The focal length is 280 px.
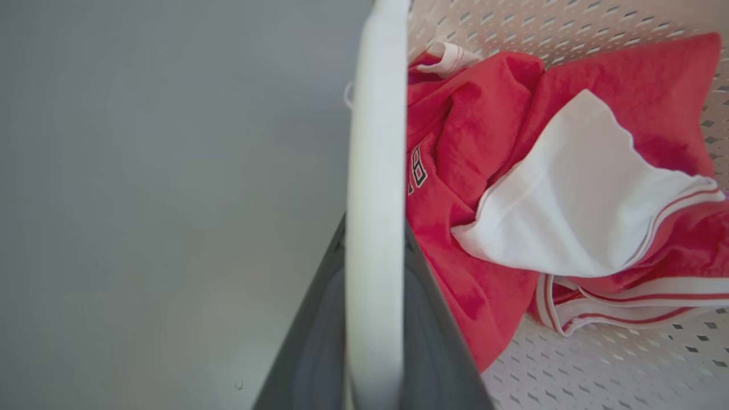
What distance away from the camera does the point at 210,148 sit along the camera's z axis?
202 mm

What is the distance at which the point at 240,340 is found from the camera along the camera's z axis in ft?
0.68

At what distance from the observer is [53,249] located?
18.2 centimetres
